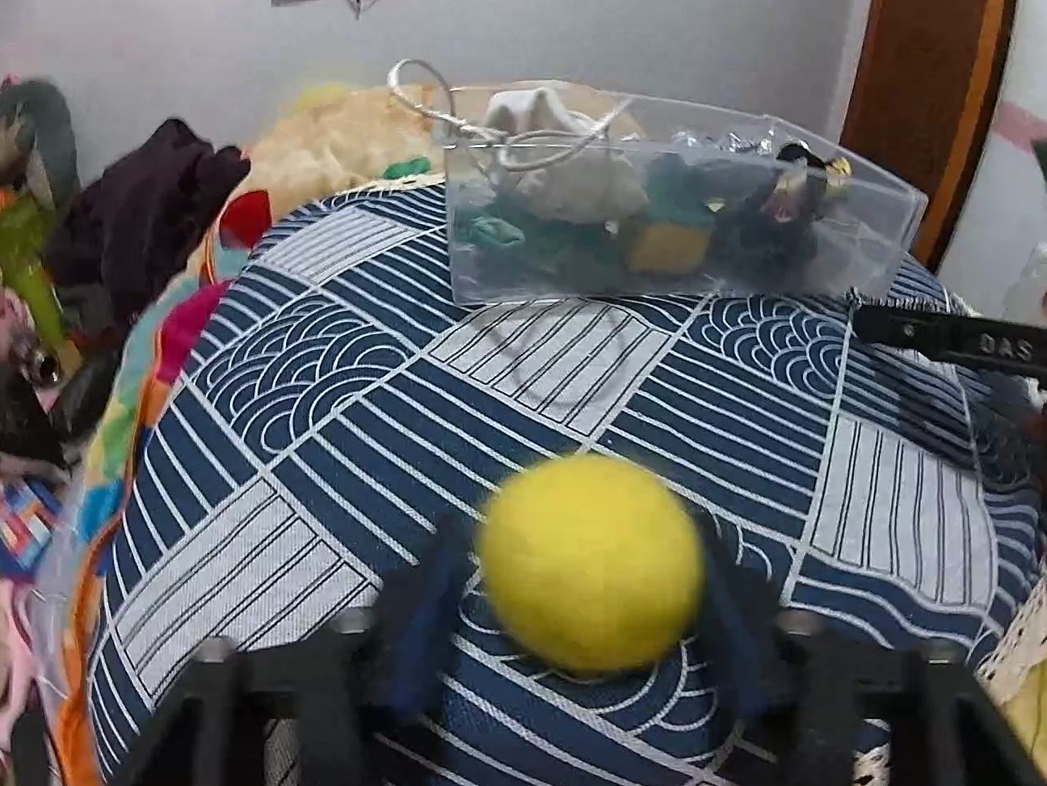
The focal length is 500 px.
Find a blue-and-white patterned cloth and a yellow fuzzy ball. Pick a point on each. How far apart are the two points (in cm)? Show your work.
Blue-and-white patterned cloth: at (342, 408), depth ≈ 15.3 cm
Yellow fuzzy ball: at (588, 551), depth ≈ 9.0 cm
Gap across the image ≈ 8.5 cm
Depth gap = 15.3 - 9.0 = 6.3 cm
Total distance = sqrt(gap across the image^2 + depth gap^2) = sqrt(8.5^2 + 6.3^2) = 10.6 cm
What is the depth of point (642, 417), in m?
0.165
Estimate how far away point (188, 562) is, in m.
0.103
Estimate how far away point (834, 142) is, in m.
1.878
